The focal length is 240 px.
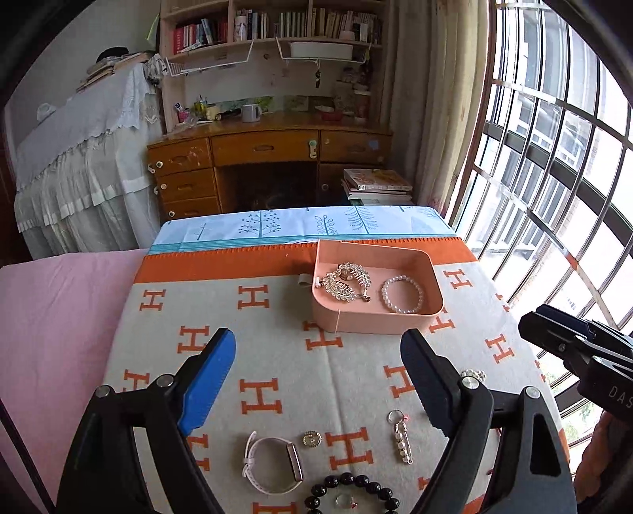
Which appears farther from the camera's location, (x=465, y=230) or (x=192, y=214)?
(x=192, y=214)

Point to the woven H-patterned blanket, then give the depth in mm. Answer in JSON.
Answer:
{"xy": [257, 316], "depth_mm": 321}

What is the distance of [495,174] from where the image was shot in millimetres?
669

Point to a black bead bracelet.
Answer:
(352, 492)

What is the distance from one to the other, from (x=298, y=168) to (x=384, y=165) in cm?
48.2

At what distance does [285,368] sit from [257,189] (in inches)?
52.05

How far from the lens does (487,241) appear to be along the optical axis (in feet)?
2.50

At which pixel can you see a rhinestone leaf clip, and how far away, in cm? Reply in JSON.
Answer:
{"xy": [344, 282], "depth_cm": 36.8}

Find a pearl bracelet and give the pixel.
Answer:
[402, 294]

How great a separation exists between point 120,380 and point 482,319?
1.792 ft

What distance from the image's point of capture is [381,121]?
3.535 ft

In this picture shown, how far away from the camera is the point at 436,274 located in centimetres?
38.7

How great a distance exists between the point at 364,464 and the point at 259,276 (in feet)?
0.99

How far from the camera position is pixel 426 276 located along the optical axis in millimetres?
346

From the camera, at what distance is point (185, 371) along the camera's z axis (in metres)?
0.08

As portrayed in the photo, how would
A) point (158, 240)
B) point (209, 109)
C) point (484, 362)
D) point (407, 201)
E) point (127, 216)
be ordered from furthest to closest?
point (209, 109), point (127, 216), point (407, 201), point (158, 240), point (484, 362)

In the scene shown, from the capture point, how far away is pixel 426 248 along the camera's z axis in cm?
43.5

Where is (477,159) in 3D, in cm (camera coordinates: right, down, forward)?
(65.8, -43.8, 75.0)

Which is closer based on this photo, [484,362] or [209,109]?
[484,362]

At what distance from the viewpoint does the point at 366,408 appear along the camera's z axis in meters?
0.23

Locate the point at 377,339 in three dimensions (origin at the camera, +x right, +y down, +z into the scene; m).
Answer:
(0.081, 0.094, 0.299)
